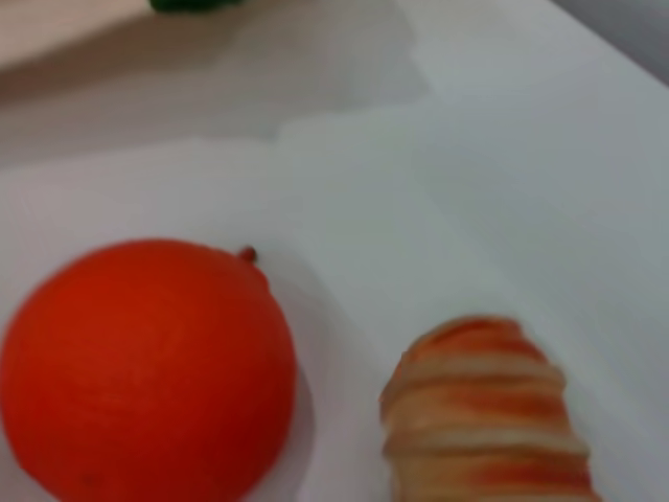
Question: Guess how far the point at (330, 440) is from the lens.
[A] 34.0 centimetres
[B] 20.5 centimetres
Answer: [B]

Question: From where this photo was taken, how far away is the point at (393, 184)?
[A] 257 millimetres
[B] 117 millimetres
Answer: [A]

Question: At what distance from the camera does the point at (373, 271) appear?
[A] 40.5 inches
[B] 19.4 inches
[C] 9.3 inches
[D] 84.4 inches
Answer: [C]

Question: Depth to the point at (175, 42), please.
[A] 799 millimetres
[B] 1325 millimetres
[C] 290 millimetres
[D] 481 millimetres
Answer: [C]

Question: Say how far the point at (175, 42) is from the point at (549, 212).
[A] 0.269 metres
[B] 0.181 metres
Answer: [B]

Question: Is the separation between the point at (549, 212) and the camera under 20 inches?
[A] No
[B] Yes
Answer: [B]

